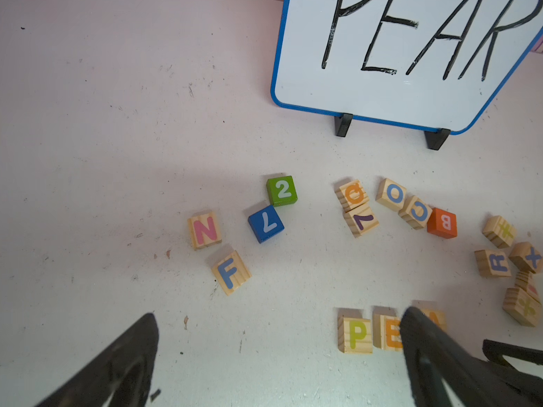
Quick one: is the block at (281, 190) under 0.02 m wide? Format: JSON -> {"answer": false}
